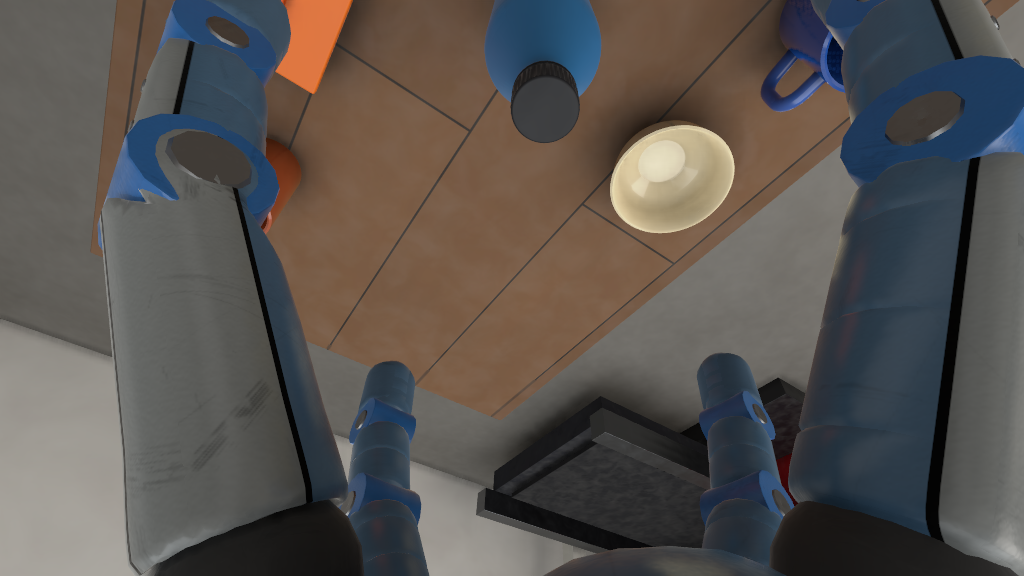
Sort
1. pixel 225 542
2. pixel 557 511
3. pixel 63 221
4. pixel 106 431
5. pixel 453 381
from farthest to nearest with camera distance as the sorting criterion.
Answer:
1. pixel 557 511
2. pixel 106 431
3. pixel 63 221
4. pixel 453 381
5. pixel 225 542

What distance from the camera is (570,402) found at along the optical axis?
207.5 centimetres

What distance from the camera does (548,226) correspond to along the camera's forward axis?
534 mm

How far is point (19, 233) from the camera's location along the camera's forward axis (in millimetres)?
1557

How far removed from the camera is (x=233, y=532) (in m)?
0.043

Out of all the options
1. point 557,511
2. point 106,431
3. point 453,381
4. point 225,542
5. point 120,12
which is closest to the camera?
point 225,542

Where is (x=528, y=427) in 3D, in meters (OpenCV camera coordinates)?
(0.076, 0.646, 2.217)

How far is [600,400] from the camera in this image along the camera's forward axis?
5.980 ft

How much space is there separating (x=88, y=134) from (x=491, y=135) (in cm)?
145.5

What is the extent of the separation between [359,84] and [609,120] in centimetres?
23.3

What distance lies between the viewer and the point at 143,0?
0.397m

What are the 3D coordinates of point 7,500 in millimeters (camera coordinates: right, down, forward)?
(-1634, 688, 1551)

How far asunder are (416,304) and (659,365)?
1.480 m

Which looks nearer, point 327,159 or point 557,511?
point 327,159

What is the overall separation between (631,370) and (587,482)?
0.521m

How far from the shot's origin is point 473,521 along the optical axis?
8.036ft

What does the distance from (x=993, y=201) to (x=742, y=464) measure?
0.101m

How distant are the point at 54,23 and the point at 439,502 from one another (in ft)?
7.367

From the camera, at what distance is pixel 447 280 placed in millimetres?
592

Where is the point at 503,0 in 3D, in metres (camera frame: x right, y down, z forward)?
(-0.005, -0.154, 0.256)

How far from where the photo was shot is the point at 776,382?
1909mm

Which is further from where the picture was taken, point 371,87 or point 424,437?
point 424,437
